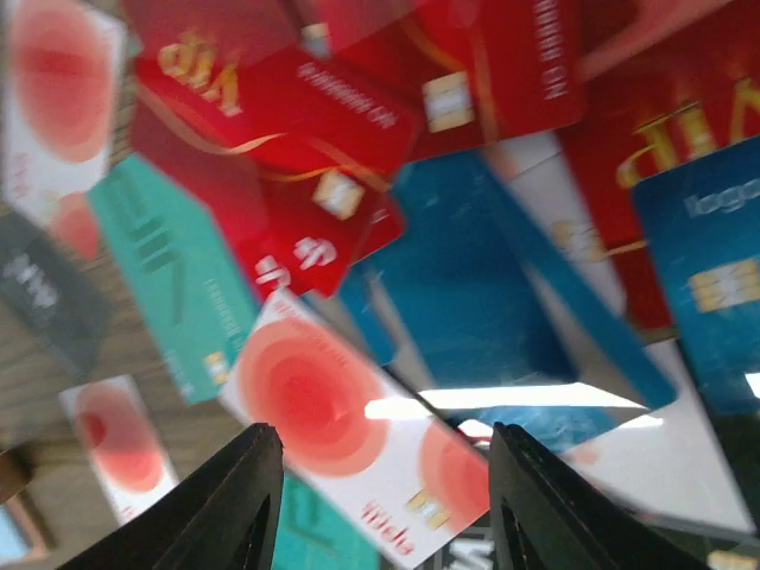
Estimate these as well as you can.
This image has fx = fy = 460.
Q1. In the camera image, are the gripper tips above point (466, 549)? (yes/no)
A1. Yes

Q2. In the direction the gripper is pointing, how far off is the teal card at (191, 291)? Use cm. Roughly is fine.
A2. Roughly 7 centimetres

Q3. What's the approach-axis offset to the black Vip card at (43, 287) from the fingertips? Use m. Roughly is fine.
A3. Roughly 0.10 metres

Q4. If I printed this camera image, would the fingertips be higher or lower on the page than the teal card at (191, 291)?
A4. Lower

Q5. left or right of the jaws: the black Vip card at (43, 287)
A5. Left

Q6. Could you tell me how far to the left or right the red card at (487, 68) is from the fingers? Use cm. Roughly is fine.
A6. Right: 2 centimetres

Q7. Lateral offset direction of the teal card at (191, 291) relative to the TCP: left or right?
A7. Left

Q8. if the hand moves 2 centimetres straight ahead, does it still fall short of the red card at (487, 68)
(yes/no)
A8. Yes

